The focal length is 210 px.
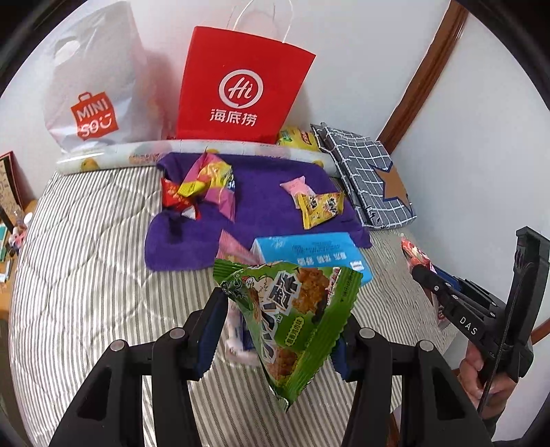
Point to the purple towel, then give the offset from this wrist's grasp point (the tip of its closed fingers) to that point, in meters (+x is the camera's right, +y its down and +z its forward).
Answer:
(261, 206), offset (-0.017, -0.090, 0.232)

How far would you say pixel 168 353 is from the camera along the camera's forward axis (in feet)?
0.201

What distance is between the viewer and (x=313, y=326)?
0.255 ft

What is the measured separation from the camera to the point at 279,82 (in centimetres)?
32.7

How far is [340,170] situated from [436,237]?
0.410 metres

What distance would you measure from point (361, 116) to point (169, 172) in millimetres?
617

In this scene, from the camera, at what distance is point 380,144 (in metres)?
0.580

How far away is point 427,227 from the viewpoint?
0.569 meters

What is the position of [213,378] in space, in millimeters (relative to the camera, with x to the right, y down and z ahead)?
(-63, 149, 185)

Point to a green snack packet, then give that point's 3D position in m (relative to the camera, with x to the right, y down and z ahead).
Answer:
(292,320), at (0.008, 0.033, 0.081)

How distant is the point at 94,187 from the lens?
26.9 cm

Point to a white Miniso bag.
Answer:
(93, 89)

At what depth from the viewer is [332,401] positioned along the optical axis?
202 mm

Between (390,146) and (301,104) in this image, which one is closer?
(301,104)

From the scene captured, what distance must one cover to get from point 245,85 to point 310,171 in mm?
235

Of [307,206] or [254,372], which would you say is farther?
[307,206]

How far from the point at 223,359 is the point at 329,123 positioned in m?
0.660

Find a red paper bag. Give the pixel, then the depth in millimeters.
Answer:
[241, 89], 325 millimeters

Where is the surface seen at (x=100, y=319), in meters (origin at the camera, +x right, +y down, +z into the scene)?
(-0.201, 0.094, 0.172)

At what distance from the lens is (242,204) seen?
0.352 metres

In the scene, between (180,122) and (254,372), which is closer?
(254,372)
